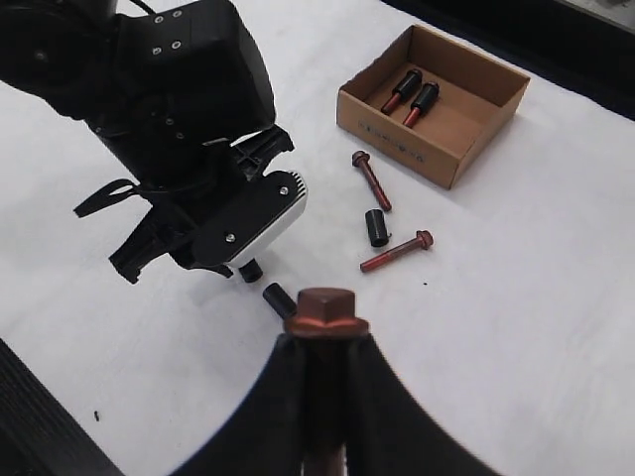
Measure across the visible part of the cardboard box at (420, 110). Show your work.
Real span ≈ 15.4 cm
Edges: (393, 160), (459, 43)
Span in pixels = √((459 − 393)² + (160 − 43)²) = 134 px
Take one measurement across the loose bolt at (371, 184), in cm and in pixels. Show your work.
Real span ≈ 6.7 cm
Edges: (357, 151), (382, 209)
Span in pixels = √((382 − 357)² + (209 − 151)²) = 63 px
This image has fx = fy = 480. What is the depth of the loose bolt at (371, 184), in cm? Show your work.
Distance = focal length × real span ÷ span in pixels = 480 × 6.7 ÷ 63 = 51.0 cm
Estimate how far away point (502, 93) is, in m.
0.540
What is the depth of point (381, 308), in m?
0.432
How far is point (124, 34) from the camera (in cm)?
23.6
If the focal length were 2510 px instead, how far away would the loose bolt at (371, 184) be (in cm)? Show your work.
Distance = focal length × real span ÷ span in pixels = 2510 × 6.7 ÷ 63 = 266.9 cm
